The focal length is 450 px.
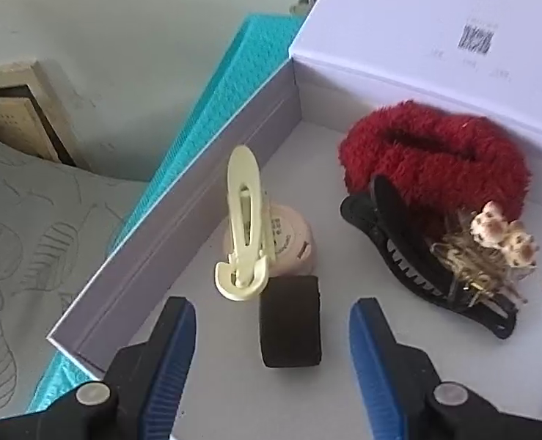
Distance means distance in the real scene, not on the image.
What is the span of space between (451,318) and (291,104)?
195 millimetres

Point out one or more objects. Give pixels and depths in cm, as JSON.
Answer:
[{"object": "box", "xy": [170, 219], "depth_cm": 26.8}]

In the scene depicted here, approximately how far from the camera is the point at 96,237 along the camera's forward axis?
78.3 centimetres

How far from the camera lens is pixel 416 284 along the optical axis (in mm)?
261

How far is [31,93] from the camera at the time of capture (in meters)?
0.800

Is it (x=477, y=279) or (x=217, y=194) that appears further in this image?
(x=217, y=194)

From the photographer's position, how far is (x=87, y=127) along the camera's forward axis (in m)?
0.874

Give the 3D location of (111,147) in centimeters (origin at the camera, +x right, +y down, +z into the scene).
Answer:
(-33.8, -15.0, 91.1)

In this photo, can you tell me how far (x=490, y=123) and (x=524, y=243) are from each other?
8.4 cm

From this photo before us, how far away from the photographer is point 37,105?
2.707ft

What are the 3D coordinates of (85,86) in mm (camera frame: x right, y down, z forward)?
(-351, -248, 775)

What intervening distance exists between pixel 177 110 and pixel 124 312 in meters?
0.592

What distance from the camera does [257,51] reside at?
412mm

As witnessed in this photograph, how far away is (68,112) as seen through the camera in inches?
33.33

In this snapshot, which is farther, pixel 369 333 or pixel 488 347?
pixel 488 347

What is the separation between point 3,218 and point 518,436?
88.6 centimetres

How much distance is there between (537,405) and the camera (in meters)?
0.214

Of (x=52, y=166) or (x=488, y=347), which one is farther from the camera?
(x=52, y=166)
